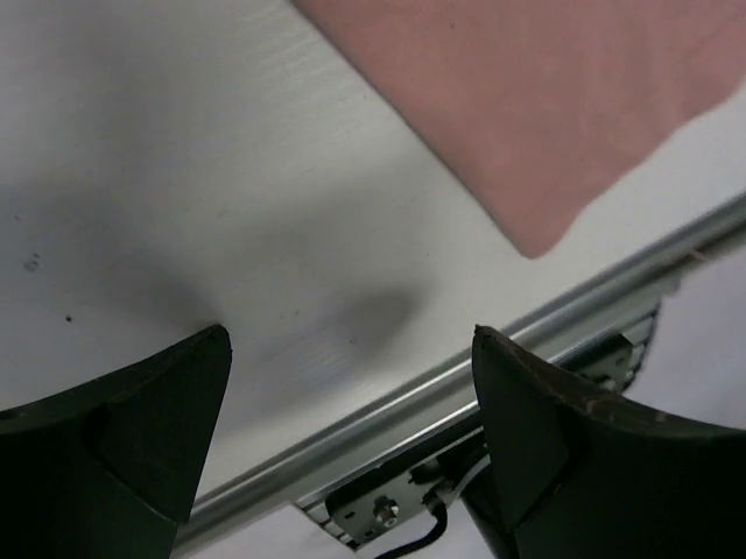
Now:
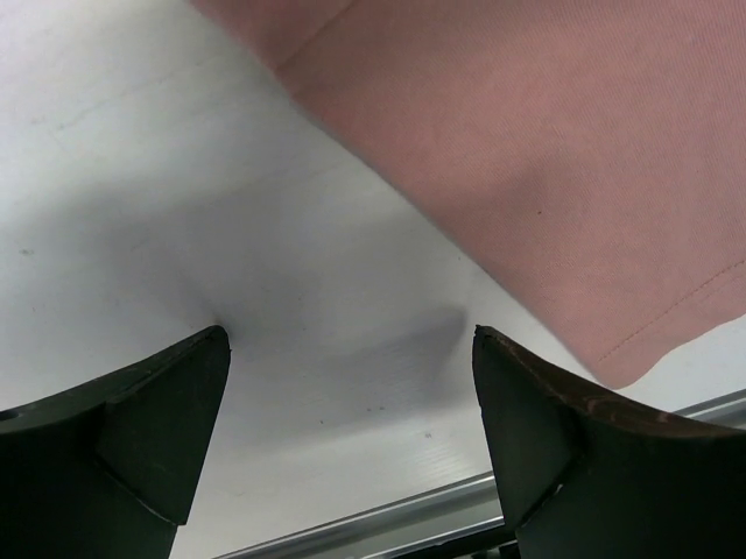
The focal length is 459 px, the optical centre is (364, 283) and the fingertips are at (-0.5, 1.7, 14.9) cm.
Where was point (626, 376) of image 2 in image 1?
[547, 238]
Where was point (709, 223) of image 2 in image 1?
[621, 43]
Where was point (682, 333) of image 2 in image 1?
[597, 183]
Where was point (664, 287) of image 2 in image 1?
[580, 128]
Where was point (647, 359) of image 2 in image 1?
[566, 216]
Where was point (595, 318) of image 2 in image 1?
[516, 169]
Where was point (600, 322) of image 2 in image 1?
[521, 173]
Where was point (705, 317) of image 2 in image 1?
[617, 161]
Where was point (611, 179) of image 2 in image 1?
out of view
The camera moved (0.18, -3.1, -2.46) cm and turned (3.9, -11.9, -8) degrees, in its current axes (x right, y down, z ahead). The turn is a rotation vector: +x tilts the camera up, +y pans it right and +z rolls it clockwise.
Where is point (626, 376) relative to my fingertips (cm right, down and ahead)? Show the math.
Same point in image 1: (547, 238)
Lens distortion: small
Without the rotation = (547, 238) rotated by (-3.9, 11.9, 8) degrees = (671, 302)
Shift in y = 302 − 376 = -74 px
Pixels from centre = 302 − 283 = 19 px
Depth = (focal length × move down − pixels from centre × move ahead) ÷ shift = (459 × (-3.1) − 19 × (-2.46)) ÷ (-74) = (-1422.9 − (-46.74)) ÷ (-74) = -1376.16 ÷ (-74) = 18.6 cm
Right of the camera ≈ 10.8 cm
Down from the camera ≈ 3.8 cm
From the fingertips = (right, down, depth) − fingertips = (10.8, 3.8, 18.6) − (-0.5, 1.7, 14.9) = (11.3, 2.1, 3.7) cm
Between the fingers? no
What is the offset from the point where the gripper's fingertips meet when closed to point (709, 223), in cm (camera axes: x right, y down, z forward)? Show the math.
Same point in image 1: (621, 43)
Lens distortion: small
Without the rotation = (621, 43) rotated by (-3.9, 11.9, 8) degrees = (788, 96)
Shift in y = 96 − 223 = -127 px
Pixels from centre = 96 − 283 = -187 px
Depth = (focal length × move down − pixels from centre × move ahead) ÷ shift = (459 × (-3.1) − (-187) × (-2.46)) ÷ (-127) = (-1422.9 − 460.02) ÷ (-127) = -1882.92 ÷ (-127) = 14.8 cm
Right of the camera ≈ 11.3 cm
Down from the camera ≈ -2.0 cm
From the fingertips = (right, down, depth) − fingertips = (11.3, -2.0, 14.8) − (-0.5, 1.7, 14.9) = (11.8, -3.7, -0.1) cm
Between the fingers? no
